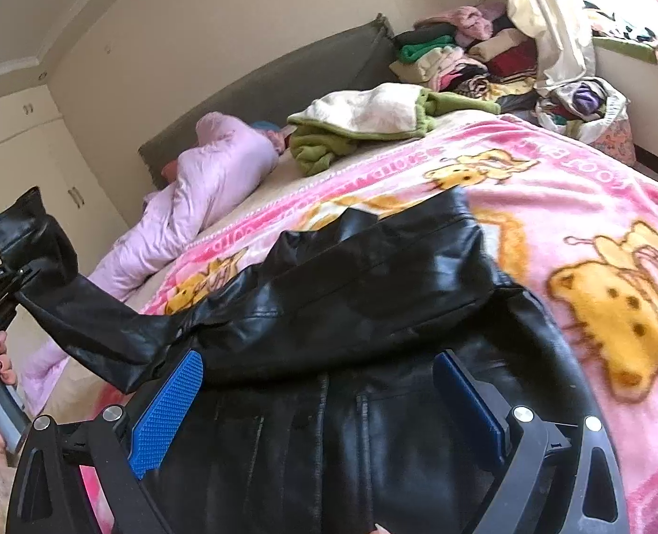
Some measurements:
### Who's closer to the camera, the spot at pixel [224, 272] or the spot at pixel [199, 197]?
Closer: the spot at pixel [224, 272]

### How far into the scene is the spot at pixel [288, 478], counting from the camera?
About 17.8 cm.

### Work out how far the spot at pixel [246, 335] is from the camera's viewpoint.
It's 33.1 cm away.

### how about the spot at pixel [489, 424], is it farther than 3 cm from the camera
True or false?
true

